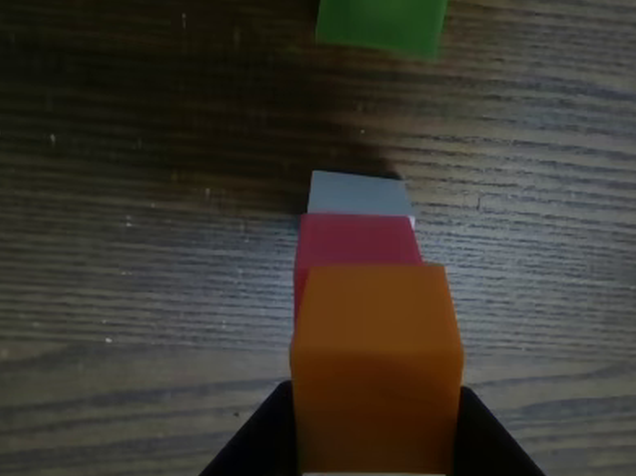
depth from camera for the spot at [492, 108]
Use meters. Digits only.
0.137
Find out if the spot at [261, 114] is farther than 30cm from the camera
no
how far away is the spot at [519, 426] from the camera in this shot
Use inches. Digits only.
7.2
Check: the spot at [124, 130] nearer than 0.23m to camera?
yes
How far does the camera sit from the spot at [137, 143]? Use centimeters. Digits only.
14.4
